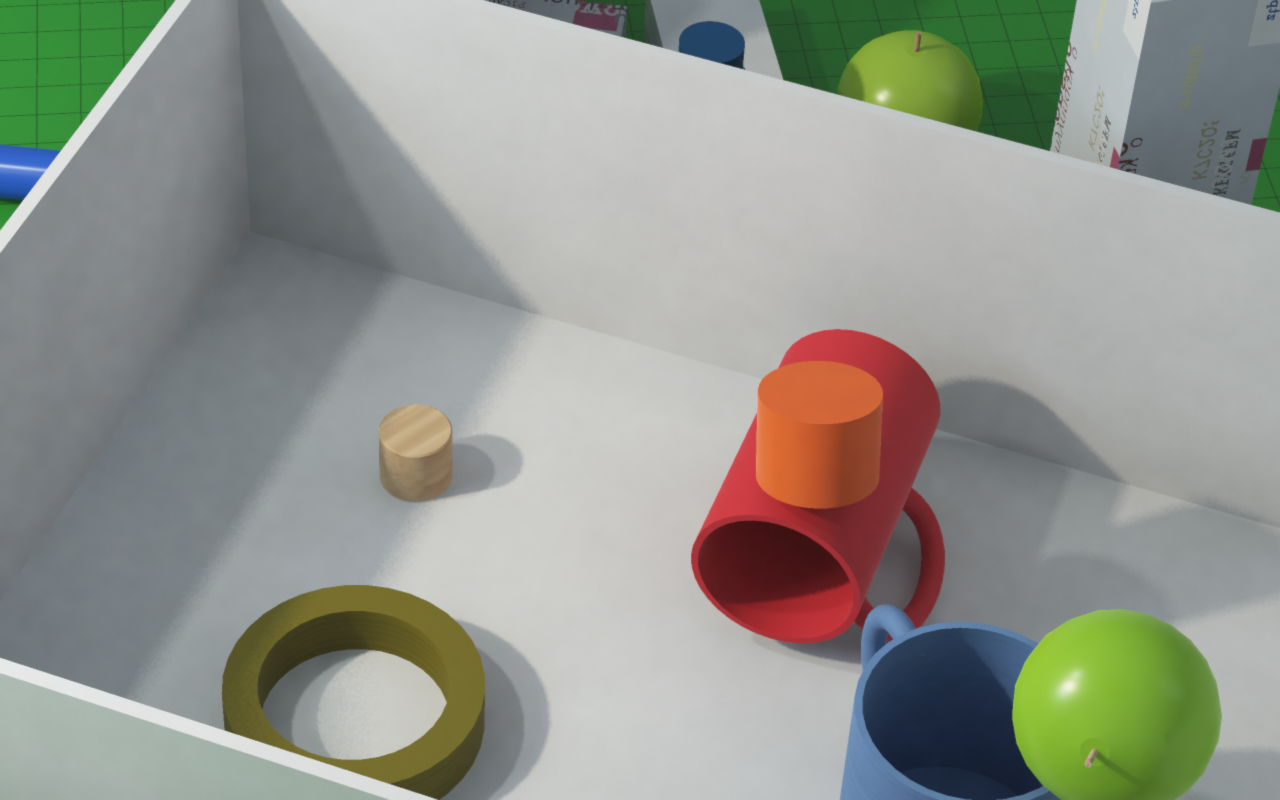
Question: From this vantage point, how far off is the spot at (x=196, y=747) in m?
Answer: approx. 1.08 m

Question: From this vantage point, how far off is the cylinder at pixel (x=818, y=434) in m?
Answer: approx. 1.24 m

Question: From this vantage point, how far off is the mug at pixel (x=937, y=713) in m?
Answer: approx. 1.26 m

Question: From this vantage point, how far off is the spot at (x=575, y=298) in m?
Answer: approx. 1.45 m

Question: From this vantage point, how far off is the spot at (x=891, y=692) in m?
Answer: approx. 1.24 m

